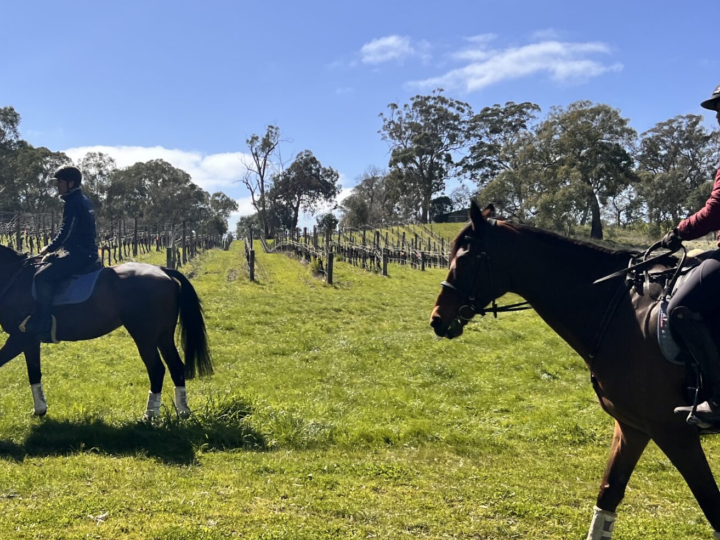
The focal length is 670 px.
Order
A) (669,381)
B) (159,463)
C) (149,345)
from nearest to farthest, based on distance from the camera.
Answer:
(669,381) < (159,463) < (149,345)

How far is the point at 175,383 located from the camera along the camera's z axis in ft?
29.1

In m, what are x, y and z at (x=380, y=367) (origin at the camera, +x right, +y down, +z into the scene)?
(0.36, 1.94, 13.19)

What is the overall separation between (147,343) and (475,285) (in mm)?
5226

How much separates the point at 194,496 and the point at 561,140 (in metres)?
70.6

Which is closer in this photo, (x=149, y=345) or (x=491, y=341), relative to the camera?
(x=149, y=345)

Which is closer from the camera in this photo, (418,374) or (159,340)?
(159,340)

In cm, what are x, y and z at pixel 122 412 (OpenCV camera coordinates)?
(-326, 195, 879)

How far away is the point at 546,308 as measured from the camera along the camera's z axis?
18.0ft

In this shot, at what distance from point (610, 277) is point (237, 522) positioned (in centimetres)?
352

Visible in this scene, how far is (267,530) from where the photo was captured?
522 cm

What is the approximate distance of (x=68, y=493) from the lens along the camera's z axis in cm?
593

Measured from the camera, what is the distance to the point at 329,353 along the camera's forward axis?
14563 millimetres

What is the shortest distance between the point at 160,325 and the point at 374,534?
488 cm

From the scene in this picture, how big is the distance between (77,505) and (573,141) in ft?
231

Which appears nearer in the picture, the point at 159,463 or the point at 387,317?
the point at 159,463

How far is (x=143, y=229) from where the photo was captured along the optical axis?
76.5 meters

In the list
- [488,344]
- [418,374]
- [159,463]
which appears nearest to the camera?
[159,463]

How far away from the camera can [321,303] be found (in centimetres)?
2523

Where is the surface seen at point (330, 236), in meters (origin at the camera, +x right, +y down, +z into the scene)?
(-3.01, -3.07, 64.22)

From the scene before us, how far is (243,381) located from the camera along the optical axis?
11.3m

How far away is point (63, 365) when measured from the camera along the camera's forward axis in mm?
11849

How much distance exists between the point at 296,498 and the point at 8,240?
143ft
